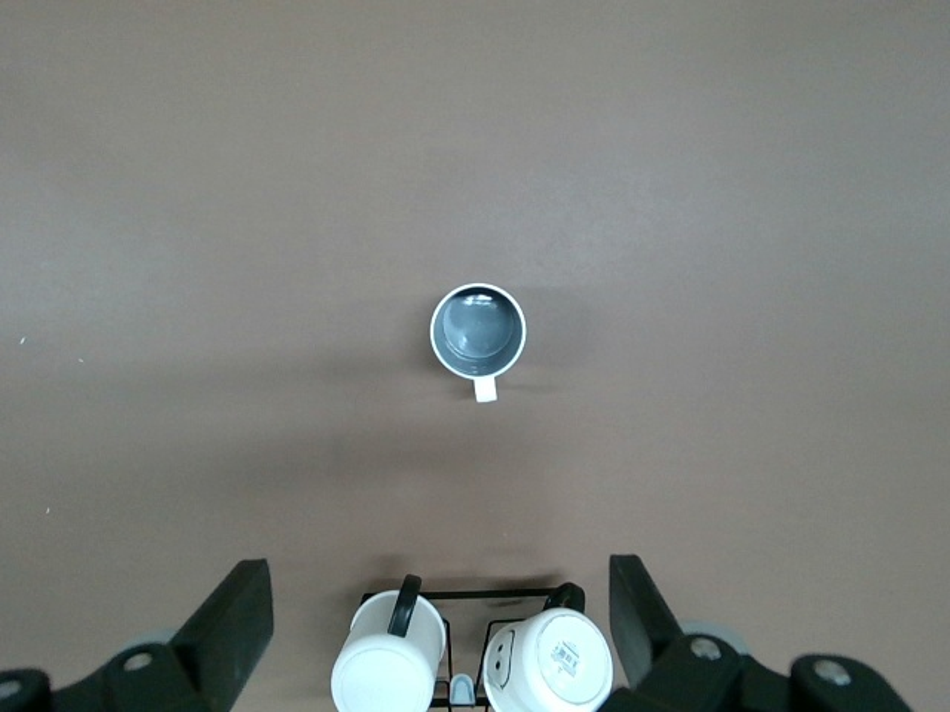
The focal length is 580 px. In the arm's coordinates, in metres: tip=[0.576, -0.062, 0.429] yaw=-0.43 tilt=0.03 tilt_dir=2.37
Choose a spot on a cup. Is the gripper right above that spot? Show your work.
Cup: pixel (388, 663)
Going straight down, the gripper lands at: (475, 379)
Gap right in the image ≈ -0.073 m
Gap up in the image ≈ -0.222 m
Image right, in the arm's axes = (cos(yaw), sin(yaw)) = (cos(-0.43), sin(-0.43)) = (0.909, -0.417)
Image up, in the arm's axes = (-sin(yaw), cos(yaw)) = (0.417, 0.909)
Move = gap right × image right + gap up × image up = -0.073 × (0.909, -0.417) + (-0.222) × (0.417, 0.909) = (-0.159, -0.171) m
New position = tip + move = (0.576, -0.062) + (-0.159, -0.171) = (0.417, -0.233) m
Distance to move = √((-0.159)² + (-0.171)²) = 0.233 m
Lined up (within 0.02 m)? 0.233 ≥ 0.02, so no
